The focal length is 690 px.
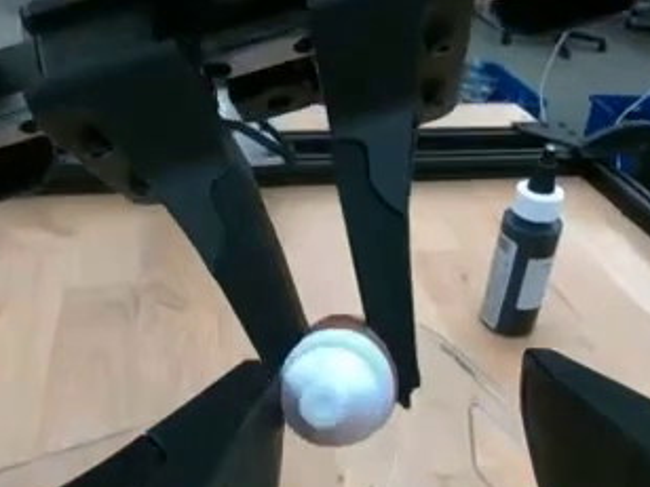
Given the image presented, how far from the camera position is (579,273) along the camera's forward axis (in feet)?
1.595

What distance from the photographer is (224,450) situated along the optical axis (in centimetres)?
7.0

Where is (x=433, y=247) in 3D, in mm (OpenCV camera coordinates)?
(80, 3, 506)

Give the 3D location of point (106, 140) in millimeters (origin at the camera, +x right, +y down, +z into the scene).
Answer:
(-41, -20, 131)

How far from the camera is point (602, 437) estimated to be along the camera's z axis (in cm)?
8.0

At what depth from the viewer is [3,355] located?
0.382 meters

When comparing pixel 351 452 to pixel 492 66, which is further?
pixel 492 66

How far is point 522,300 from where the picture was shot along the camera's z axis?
40.3cm

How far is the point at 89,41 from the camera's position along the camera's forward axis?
127 millimetres

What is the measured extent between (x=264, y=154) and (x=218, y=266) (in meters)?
0.448

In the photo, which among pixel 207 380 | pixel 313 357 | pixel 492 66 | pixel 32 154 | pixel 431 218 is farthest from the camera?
pixel 492 66

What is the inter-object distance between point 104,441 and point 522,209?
0.251 metres

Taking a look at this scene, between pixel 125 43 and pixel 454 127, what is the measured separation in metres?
0.562

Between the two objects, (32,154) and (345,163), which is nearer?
(345,163)

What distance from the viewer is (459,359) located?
1.316 ft

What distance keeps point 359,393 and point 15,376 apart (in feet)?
1.050

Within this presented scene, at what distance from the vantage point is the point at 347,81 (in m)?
0.125
